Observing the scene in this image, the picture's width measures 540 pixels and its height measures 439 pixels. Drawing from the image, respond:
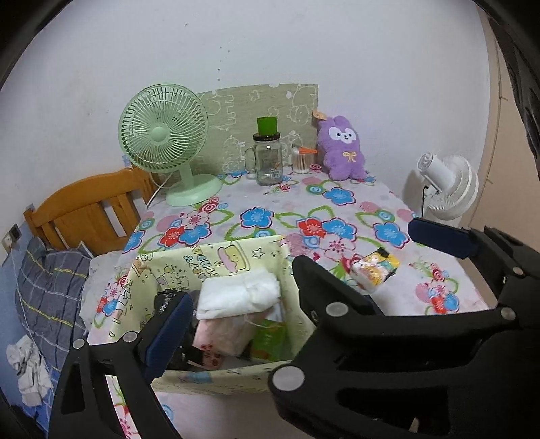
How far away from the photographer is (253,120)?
577mm

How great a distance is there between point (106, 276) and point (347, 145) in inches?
31.07

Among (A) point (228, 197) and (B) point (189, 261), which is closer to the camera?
(B) point (189, 261)

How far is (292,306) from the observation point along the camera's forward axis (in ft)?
0.64

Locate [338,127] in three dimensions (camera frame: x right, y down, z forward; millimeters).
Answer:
(207, -339, 559)

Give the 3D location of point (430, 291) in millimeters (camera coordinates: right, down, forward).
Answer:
(261, 91, 262)

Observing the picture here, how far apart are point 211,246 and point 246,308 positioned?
85 mm

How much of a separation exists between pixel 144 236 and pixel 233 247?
32.5 centimetres

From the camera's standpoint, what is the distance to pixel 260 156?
1.701ft

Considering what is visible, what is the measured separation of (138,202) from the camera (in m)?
0.67

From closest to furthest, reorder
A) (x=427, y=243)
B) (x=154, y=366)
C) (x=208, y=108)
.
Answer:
(x=154, y=366) < (x=427, y=243) < (x=208, y=108)

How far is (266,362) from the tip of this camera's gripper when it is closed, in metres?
0.12

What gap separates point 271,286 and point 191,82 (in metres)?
0.62

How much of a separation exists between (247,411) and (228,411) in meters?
0.02

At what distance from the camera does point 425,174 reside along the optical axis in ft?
2.00

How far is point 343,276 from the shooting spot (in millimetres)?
314

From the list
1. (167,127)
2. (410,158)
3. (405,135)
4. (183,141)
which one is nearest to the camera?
(167,127)

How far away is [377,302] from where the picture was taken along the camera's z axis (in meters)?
0.27

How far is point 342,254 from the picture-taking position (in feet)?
1.15

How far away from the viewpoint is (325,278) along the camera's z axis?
3.20 inches

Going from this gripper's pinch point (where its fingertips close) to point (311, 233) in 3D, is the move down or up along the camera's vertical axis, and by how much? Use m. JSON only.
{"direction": "up", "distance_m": 0.039}

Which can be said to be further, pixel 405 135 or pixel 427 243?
pixel 405 135

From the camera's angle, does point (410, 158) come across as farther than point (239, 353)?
Yes

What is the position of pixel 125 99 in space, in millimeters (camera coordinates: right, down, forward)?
(-475, -444, 434)

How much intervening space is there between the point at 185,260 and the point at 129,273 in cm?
7.6

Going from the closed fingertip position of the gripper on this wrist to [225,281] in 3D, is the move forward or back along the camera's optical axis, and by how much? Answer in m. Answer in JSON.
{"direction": "forward", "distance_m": 0.092}

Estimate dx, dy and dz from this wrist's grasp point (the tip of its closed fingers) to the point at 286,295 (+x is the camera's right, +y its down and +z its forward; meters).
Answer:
(0.015, 0.028, 0.084)
